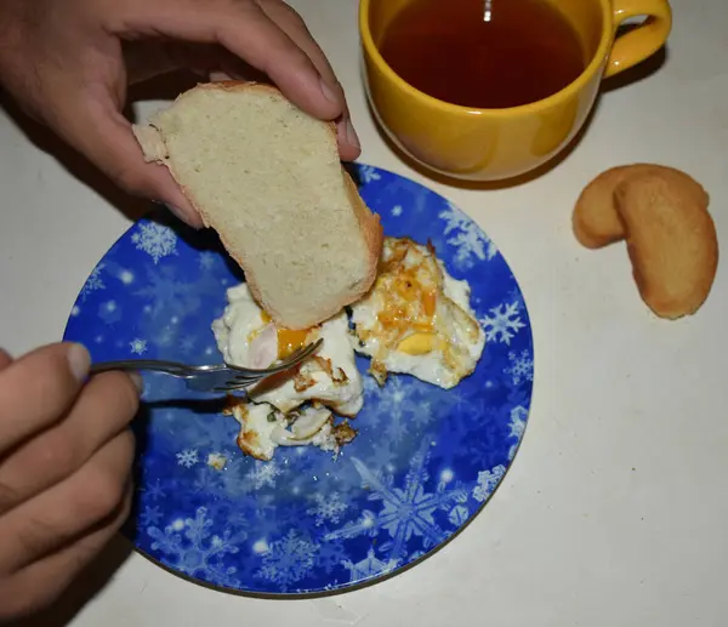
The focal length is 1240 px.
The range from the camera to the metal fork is 19.1 inches.
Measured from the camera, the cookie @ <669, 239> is 22.0 inches away.
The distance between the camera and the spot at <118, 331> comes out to 21.3 inches.
